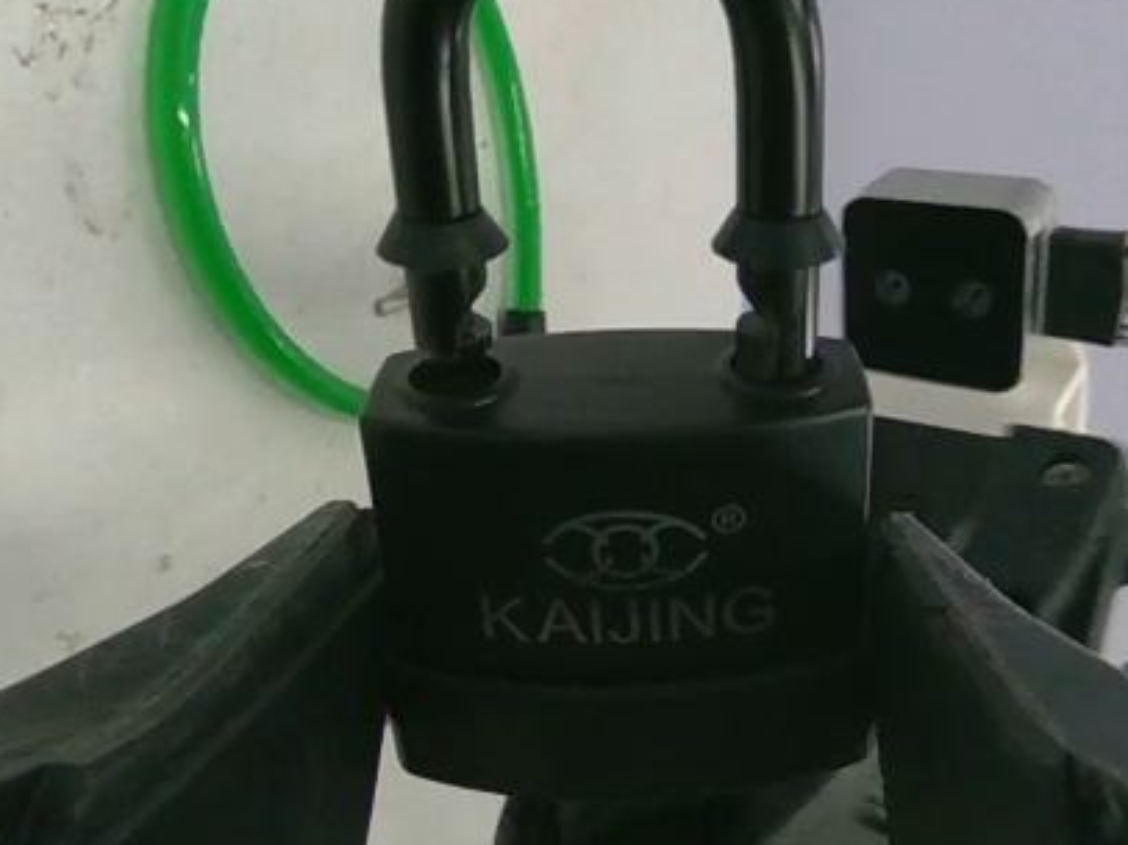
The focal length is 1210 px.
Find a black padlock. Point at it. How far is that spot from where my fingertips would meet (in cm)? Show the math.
Where the fingertips would meet: pixel (627, 532), depth ≈ 14.9 cm
Black padlock: pixel (620, 471), depth ≈ 12.1 cm
Ahead = object depth - fingertip depth = 12.1 - 14.9 = -2.8 cm
Right of the fingertips ≈ 0.0 cm
Down from the fingertips ≈ -0.9 cm
Total distance = √(ahead² + right² + down²) = √((-2.8)² + 0.0² + (-0.9)²) = 2.9 cm
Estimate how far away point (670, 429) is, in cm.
12.1
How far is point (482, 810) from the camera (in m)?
0.565
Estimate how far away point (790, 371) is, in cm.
12.8
